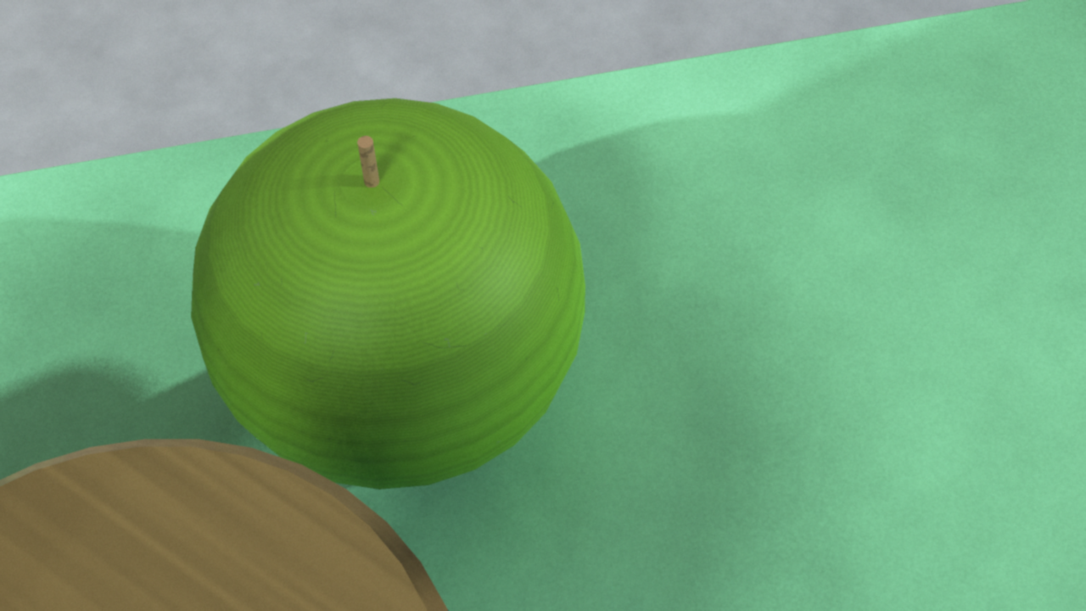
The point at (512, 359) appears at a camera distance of 0.262m.
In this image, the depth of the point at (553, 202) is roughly 0.276m.
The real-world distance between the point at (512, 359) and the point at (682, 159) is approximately 0.099m.
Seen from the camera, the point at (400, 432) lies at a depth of 0.260m.
